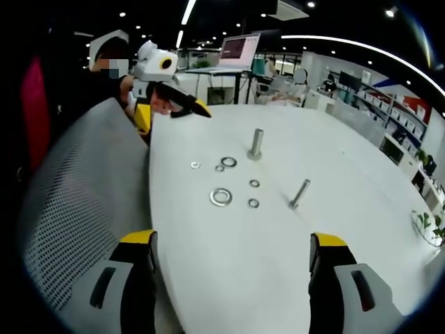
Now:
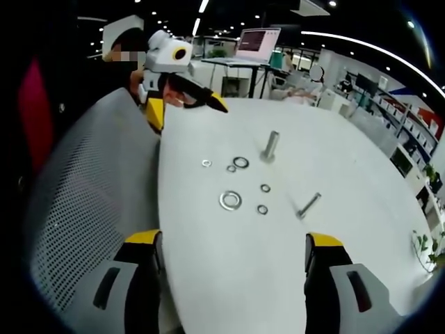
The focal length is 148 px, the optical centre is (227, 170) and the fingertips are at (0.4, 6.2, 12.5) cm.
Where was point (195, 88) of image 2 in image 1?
[180, 95]
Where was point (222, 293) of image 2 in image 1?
[221, 291]
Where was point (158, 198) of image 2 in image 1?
[150, 200]
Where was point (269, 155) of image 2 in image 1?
[256, 153]
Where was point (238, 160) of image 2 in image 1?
[226, 160]
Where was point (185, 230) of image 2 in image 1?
[178, 229]
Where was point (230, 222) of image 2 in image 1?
[222, 217]
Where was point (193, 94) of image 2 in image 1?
[179, 101]
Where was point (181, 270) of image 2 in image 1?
[177, 269]
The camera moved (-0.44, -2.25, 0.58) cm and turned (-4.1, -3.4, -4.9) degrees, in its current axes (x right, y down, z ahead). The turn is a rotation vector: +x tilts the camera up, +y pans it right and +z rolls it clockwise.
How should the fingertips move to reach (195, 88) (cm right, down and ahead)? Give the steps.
Same point in image 1: (180, 95)
Lens distortion: too large to triangulate
Depth ≈ 25.0 cm
Right of the camera ≈ -6.3 cm
Down from the camera ≈ -16.0 cm
Offset = (right, down, depth) - fingertips = (-6.3, -16.0, 25.0) - (0.4, 6.2, 12.5) = (-6.7, -22.2, 12.5) cm
Would closing now pinch that exact spot? no
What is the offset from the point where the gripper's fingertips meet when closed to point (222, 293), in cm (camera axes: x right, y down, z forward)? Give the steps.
Same point in image 1: (221, 291)
Lens distortion: too large to triangulate
Depth ≈ 13.2 cm
Right of the camera ≈ -0.6 cm
Down from the camera ≈ 14.9 cm
Offset = (right, down, depth) - fingertips = (-0.6, 14.9, 13.2) - (0.4, 6.2, 12.5) = (-1.0, 8.7, 0.7) cm
Would closing now pinch that exact spot? no
